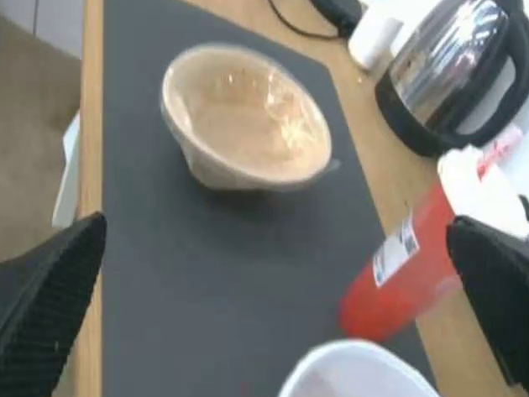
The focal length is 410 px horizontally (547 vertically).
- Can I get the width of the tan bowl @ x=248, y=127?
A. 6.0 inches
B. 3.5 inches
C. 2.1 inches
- A
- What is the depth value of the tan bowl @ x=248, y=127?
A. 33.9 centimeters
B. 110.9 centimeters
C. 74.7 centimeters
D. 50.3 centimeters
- D
